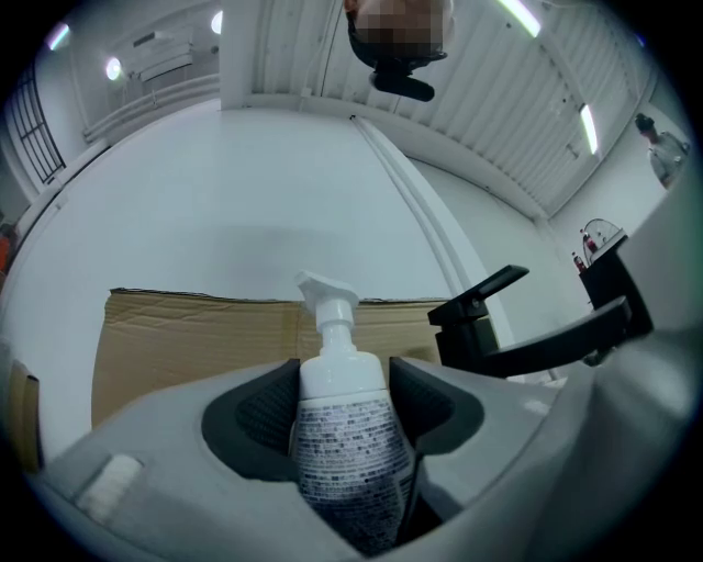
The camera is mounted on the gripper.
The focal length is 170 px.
Along the camera's viewing axis, the bottle at 343,434 is 5.3 cm out.
The camera is separated from the spot at pixel 345,292 by 10.2 cm.
The estimated depth of the spot at pixel 488,349 from the camera is 10.7 cm.
